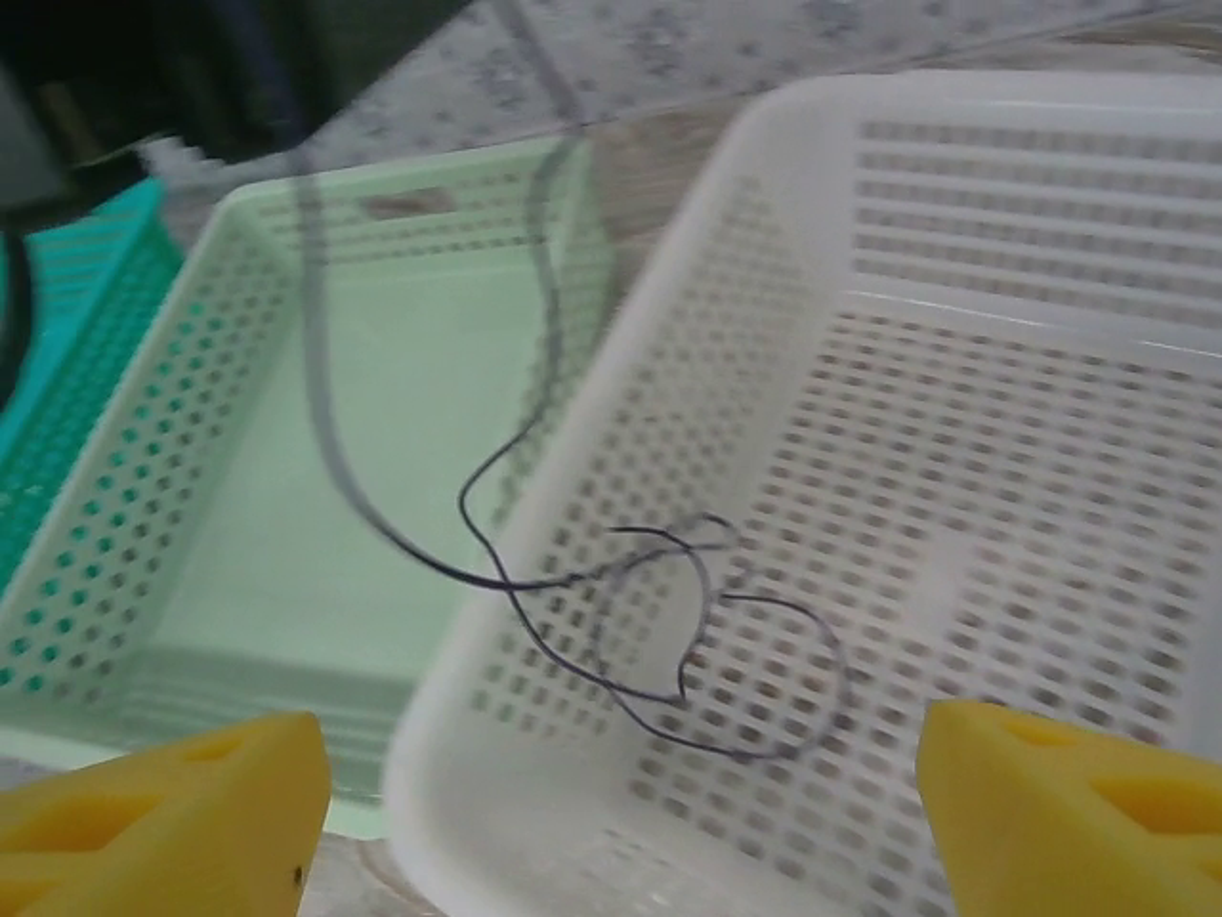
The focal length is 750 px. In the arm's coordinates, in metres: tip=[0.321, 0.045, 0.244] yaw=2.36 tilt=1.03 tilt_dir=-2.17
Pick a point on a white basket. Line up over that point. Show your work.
White basket: pixel (1070, 230)
Spot straight below the gripper: (799, 860)
Gap right in the image: about 0.149 m
Gap up in the image: about 0.224 m
Image right, in the arm's axes = (cos(yaw), sin(yaw)) = (cos(2.36), sin(2.36)) = (-0.710, 0.704)
Image up, in the arm's axes = (-sin(yaw), cos(yaw)) = (-0.704, -0.710)
Move = gap right * image right + gap up * image up = 0.149 * (-0.710, 0.704) + 0.224 * (-0.704, -0.710) = (-0.263, -0.054) m
New position = tip + move = (0.321, 0.045) + (-0.263, -0.054) = (0.058, -0.009) m
Distance to move = sqrt((-0.263)^2 + (-0.054)^2) = 0.268 m
Already lined up (within 0.02 m)? 0.268 >= 0.02, so no
